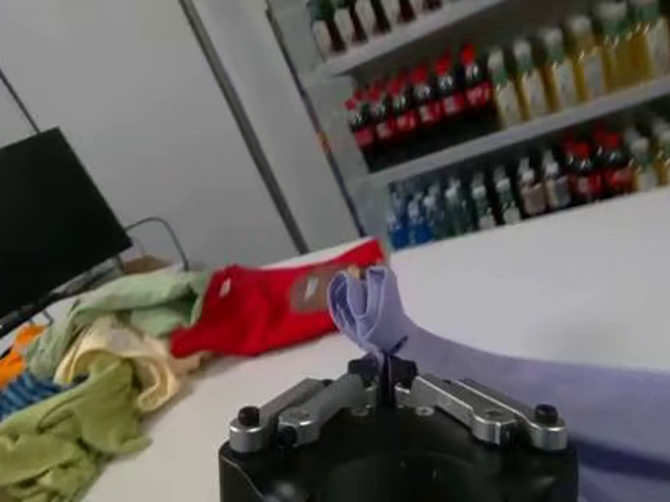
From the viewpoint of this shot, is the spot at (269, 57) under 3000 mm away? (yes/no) yes
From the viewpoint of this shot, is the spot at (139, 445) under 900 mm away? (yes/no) yes
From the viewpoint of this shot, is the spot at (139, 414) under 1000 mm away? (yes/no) yes
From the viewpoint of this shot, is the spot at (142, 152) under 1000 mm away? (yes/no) no
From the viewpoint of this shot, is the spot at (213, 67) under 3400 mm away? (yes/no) yes
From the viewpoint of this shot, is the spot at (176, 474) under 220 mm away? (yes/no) no
